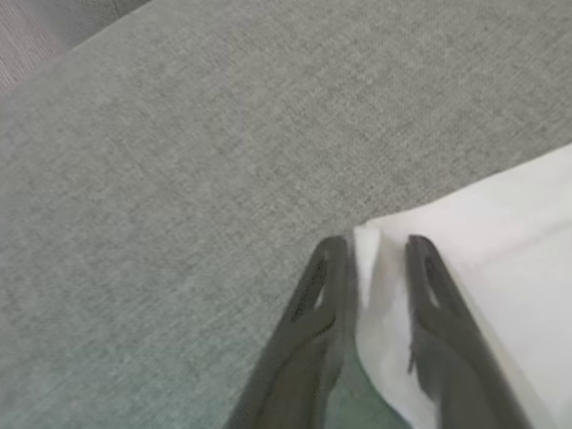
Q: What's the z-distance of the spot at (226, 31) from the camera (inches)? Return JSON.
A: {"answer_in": 5.6}
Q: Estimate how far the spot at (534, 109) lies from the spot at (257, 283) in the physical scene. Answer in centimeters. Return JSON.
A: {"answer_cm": 8.2}
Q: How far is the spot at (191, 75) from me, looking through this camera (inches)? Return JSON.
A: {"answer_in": 5.4}
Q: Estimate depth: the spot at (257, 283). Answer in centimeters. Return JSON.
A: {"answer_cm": 11.1}
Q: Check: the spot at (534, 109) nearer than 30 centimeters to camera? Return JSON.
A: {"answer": true}
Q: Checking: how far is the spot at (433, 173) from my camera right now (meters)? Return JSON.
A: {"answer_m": 0.112}
